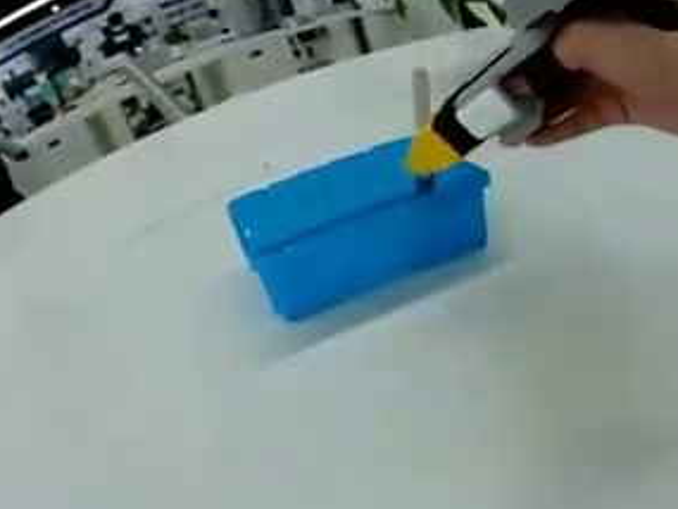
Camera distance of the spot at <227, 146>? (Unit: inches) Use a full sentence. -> In this image, the depth of the spot at <227, 146> is roughly 29.5 in.
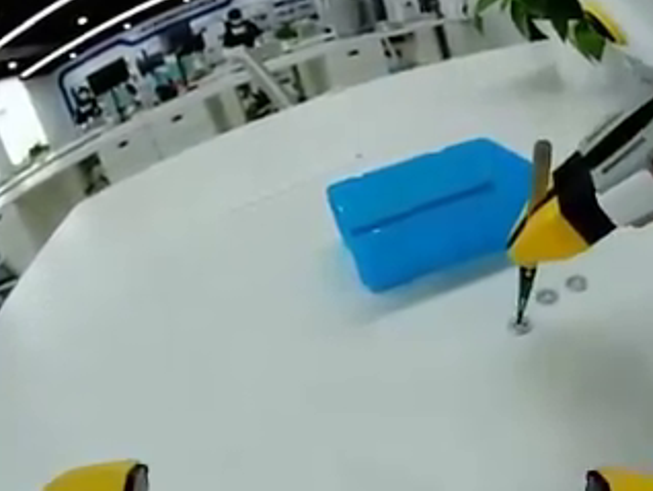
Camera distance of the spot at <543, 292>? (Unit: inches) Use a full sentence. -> In this image, the depth of the spot at <543, 292> is roughly 10.9 in.
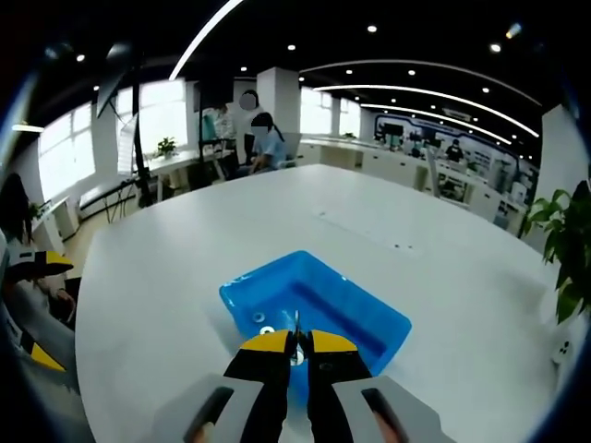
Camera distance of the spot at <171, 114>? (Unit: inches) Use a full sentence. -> In this image, the depth of the spot at <171, 114> is roughly 111.7 in.
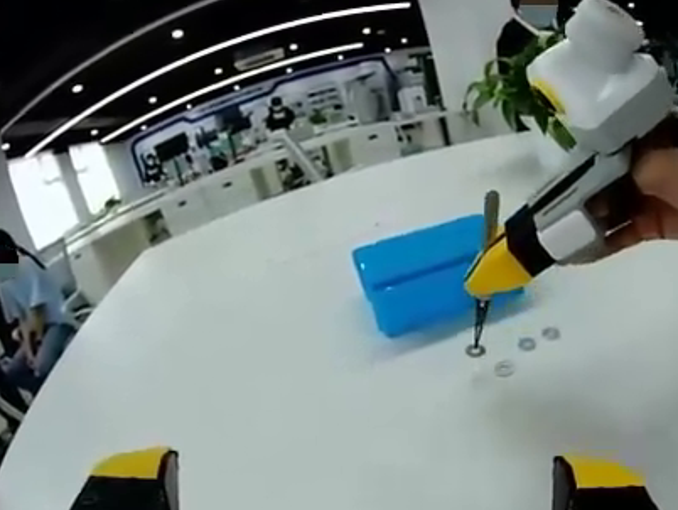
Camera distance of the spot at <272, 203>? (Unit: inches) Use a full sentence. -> In this image, the depth of the spot at <272, 203> is roughly 42.2 in.
